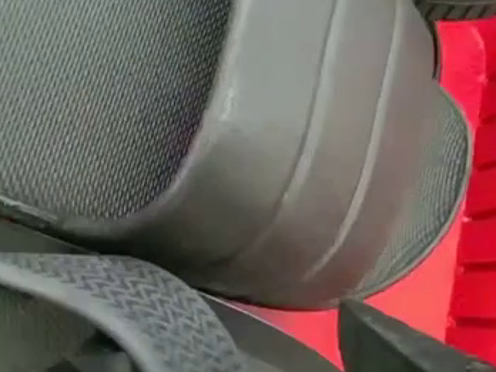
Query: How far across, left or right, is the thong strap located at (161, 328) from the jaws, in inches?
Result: Left 0.7in.
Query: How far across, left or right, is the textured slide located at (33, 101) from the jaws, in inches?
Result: Left 2.0in.
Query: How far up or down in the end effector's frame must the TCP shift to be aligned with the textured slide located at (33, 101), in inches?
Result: Up 1.9in.
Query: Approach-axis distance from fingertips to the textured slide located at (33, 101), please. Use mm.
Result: About 18mm.
